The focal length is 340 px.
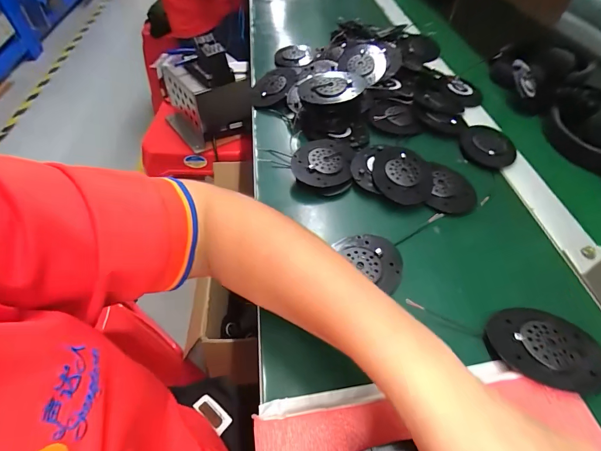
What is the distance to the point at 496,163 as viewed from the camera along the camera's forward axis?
1.357ft

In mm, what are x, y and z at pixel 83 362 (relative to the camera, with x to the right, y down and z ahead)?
(-113, 71, 176)

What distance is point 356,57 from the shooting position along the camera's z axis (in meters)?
0.49

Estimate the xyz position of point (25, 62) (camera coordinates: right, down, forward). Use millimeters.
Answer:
(-1680, -997, 2065)

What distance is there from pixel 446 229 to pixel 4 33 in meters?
2.45

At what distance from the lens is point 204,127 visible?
2.777 feet

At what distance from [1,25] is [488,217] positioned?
97.02 inches

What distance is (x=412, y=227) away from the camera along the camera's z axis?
35.3 centimetres

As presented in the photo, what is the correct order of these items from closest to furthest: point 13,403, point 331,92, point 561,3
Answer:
point 13,403
point 331,92
point 561,3

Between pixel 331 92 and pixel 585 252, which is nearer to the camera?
pixel 585 252

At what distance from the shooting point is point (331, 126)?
17.70 inches

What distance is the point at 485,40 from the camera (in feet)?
3.65

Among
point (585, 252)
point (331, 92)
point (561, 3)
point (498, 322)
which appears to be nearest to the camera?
point (498, 322)

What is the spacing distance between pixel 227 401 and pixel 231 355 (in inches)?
10.51

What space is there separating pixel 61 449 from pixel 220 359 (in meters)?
0.58

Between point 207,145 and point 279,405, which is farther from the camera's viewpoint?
point 207,145

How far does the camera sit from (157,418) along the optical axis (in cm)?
24.5

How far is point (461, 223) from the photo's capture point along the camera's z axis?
35.8cm

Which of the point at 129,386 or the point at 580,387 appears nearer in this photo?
the point at 129,386

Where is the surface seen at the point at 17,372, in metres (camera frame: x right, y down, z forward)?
(-0.125, 0.065, 0.149)

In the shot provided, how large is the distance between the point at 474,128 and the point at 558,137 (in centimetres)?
15.0

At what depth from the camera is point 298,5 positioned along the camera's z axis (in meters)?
0.83

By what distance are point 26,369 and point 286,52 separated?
0.58 meters
